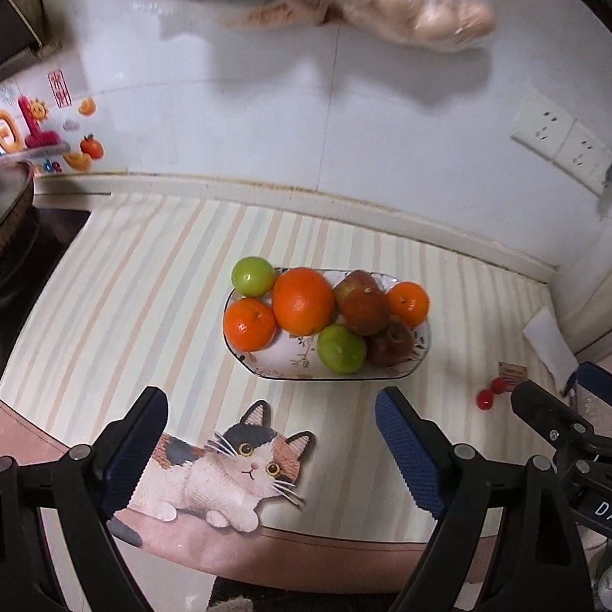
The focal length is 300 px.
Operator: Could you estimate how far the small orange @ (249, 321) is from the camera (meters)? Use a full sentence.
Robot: In camera coordinates, the small orange @ (249, 321) has a depth of 0.339 m.
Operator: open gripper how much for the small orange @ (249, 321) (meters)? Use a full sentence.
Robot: To grasp the small orange @ (249, 321), the gripper must open about 0.061 m.
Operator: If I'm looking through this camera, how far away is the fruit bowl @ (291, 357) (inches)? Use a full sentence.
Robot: The fruit bowl @ (291, 357) sits 14.7 in from the camera.
